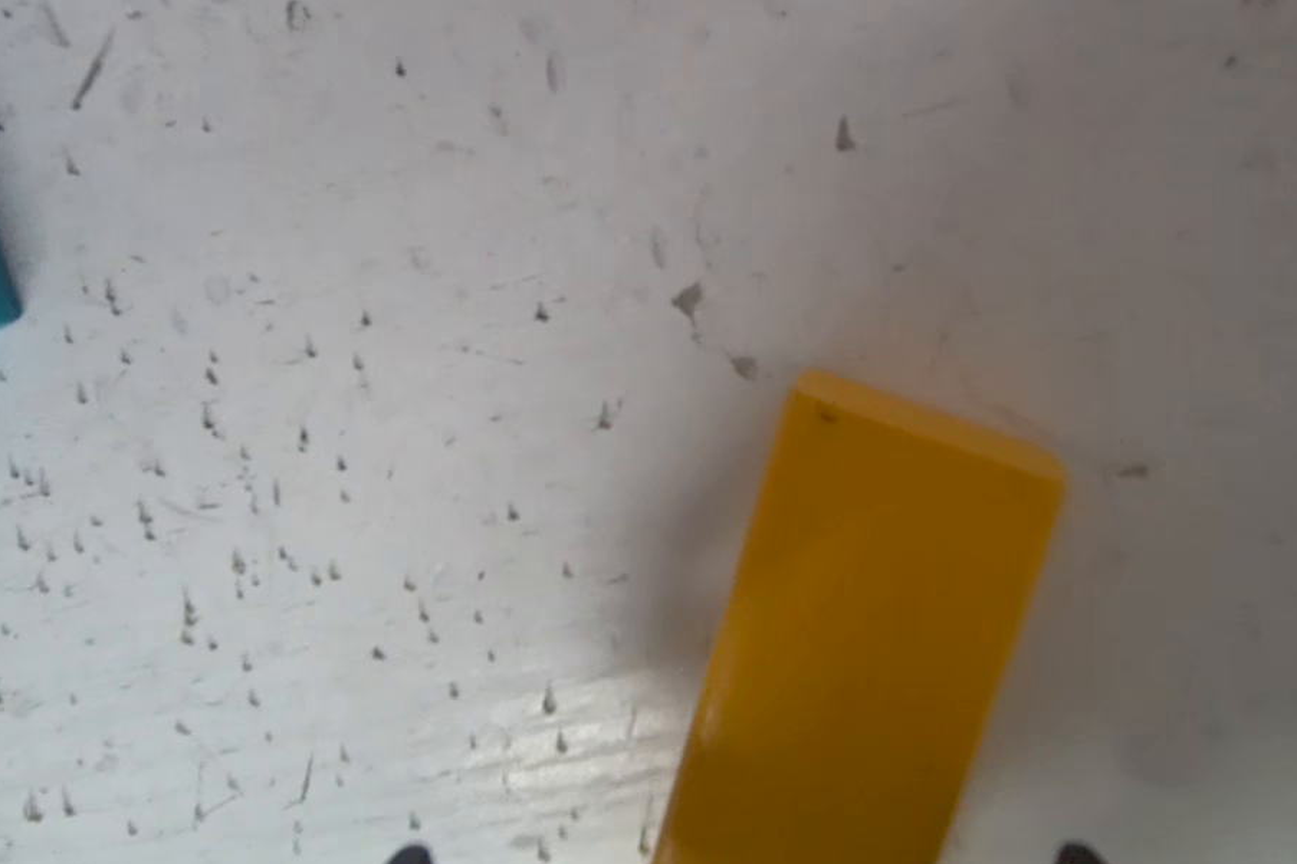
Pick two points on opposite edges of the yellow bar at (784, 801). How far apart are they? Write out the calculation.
Actual size ≈ 2.8 cm
Opposite edges: (680, 768), (937, 851)
Size in the image = √((937 − 680)² + (851 − 768)²) = 270 px
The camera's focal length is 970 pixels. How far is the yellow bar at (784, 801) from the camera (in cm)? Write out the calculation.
Distance from the camera = focal length × actual size ÷ size in the image = 970 × 2.8 ÷ 270 = 10.1 cm
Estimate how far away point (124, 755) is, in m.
0.139
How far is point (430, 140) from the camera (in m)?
0.119
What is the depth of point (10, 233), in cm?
13.4
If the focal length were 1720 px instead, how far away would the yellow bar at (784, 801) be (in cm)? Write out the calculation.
Distance from the camera = focal length × actual size ÷ size in the image = 1720 × 2.8 ÷ 270 = 17.8 cm
